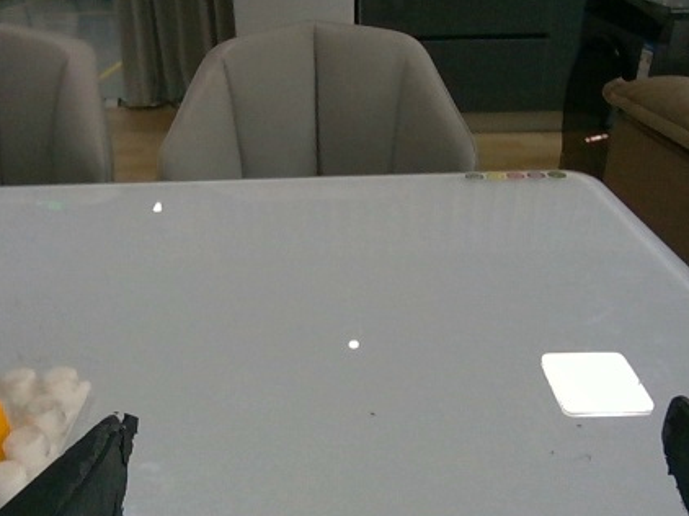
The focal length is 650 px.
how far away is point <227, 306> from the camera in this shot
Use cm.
Roughly 61.4 cm from the viewpoint.

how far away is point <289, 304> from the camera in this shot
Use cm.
I'd say 61.7 cm.

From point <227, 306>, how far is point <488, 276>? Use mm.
Around 264 mm, point to point.

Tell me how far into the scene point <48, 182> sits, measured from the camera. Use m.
Around 0.982 m.

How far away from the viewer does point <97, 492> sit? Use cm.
I'd estimate 8.5 cm.

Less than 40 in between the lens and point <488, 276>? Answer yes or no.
yes

